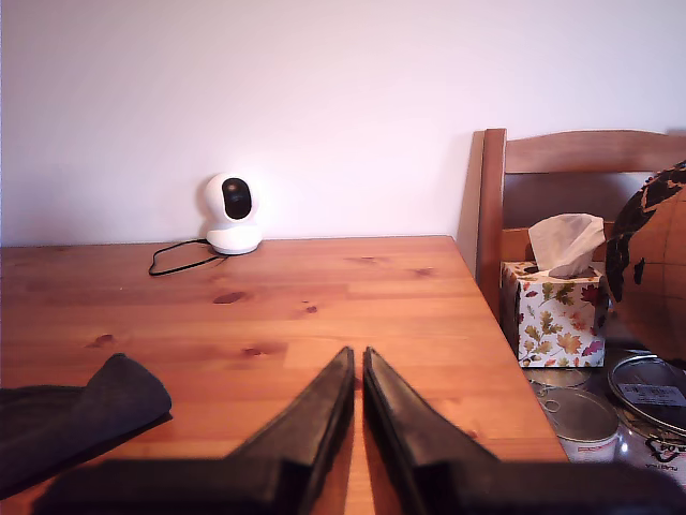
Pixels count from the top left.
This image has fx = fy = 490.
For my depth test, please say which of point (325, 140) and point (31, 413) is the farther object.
Point (325, 140).

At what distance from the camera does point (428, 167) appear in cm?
77.5cm.

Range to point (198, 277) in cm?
67.5cm.

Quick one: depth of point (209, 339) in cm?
51.9cm.

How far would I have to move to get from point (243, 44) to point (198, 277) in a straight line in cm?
33.8cm.

